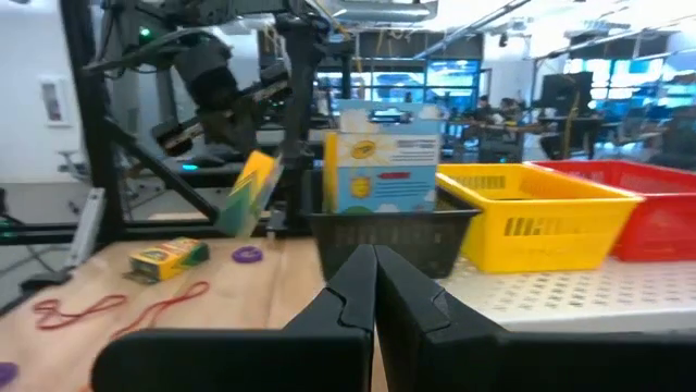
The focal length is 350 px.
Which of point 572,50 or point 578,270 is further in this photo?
point 572,50

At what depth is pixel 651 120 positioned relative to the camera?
4138 millimetres

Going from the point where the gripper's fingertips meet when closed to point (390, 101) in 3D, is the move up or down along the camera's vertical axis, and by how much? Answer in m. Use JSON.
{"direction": "up", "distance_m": 0.078}

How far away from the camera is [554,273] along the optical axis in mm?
249

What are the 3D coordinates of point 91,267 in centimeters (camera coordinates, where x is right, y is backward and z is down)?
(-41.7, -57.6, 11.2)

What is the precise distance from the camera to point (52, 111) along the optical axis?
3.943 m

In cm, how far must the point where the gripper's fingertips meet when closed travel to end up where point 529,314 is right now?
13.9

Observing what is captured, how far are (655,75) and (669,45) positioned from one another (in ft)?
1.138

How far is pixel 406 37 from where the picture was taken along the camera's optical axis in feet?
15.571

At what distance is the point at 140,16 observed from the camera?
0.389 metres

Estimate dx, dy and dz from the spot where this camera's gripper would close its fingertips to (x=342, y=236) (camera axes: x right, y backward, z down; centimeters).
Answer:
(-1.2, -10.4, 0.4)

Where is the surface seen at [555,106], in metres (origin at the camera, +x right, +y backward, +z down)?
(2.365, -3.923, -1.043)

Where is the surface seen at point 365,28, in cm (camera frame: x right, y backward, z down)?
(28.6, -467.2, -226.5)

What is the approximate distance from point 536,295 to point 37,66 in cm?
524.7

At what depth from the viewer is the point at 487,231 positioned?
0.230m

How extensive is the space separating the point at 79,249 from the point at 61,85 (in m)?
4.495

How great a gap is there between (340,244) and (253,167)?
0.249m

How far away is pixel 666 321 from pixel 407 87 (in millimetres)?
4944

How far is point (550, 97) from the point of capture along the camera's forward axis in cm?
398.5

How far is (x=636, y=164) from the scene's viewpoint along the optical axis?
363 mm

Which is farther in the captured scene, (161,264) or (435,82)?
(435,82)

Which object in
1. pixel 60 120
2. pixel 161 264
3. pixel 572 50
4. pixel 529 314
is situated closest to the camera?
pixel 529 314

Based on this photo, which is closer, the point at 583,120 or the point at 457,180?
the point at 457,180

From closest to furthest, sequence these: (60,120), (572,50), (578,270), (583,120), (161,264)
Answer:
1. (578,270)
2. (161,264)
3. (583,120)
4. (60,120)
5. (572,50)

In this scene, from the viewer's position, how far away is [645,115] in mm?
4175

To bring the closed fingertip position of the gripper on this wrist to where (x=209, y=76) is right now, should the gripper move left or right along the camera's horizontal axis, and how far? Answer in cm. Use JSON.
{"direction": "left", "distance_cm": 16.7}

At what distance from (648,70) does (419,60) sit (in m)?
2.702
